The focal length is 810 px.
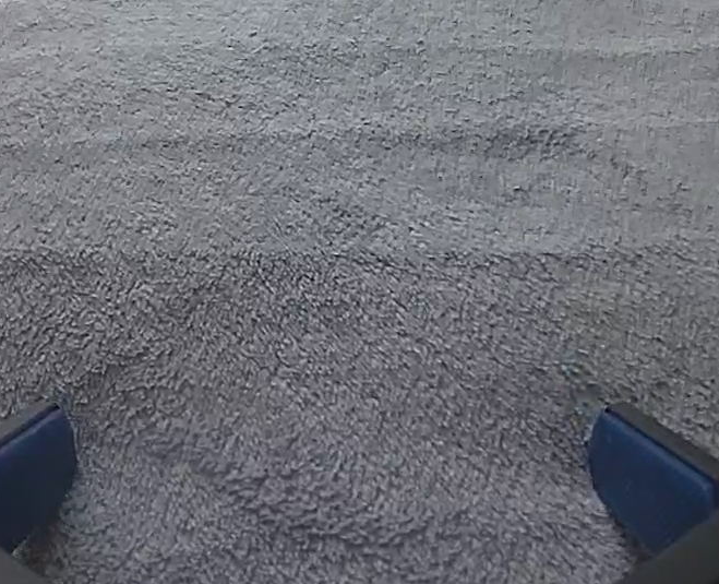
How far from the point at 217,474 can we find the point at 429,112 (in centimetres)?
14.1

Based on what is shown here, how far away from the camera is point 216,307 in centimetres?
17.3

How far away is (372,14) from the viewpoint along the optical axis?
0.29 meters

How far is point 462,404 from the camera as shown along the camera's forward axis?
152mm

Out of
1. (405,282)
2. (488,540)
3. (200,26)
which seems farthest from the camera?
(200,26)

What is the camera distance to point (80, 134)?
8.91 inches

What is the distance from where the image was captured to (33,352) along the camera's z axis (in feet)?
0.53

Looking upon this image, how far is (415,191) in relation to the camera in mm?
208

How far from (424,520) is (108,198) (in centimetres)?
12.2

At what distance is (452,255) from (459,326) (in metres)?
0.03

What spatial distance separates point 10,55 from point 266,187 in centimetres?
13.4

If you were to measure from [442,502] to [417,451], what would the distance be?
0.01 meters

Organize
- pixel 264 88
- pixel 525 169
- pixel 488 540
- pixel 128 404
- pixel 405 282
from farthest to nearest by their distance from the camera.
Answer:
pixel 264 88
pixel 525 169
pixel 405 282
pixel 128 404
pixel 488 540

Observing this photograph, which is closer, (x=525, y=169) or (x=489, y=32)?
(x=525, y=169)

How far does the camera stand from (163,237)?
0.19 meters

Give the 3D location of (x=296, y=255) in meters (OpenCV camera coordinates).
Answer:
(-0.015, -0.008, 0.186)

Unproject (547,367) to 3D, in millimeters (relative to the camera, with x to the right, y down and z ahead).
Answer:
(38, 15, 159)

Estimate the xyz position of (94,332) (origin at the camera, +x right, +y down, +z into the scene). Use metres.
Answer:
(-0.056, 0.009, 0.165)

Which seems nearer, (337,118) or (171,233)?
(171,233)

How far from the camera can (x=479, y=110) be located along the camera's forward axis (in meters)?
0.24

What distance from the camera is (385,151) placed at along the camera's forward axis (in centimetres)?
22.4

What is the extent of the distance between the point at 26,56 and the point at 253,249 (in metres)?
0.15

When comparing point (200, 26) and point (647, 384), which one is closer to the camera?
point (647, 384)
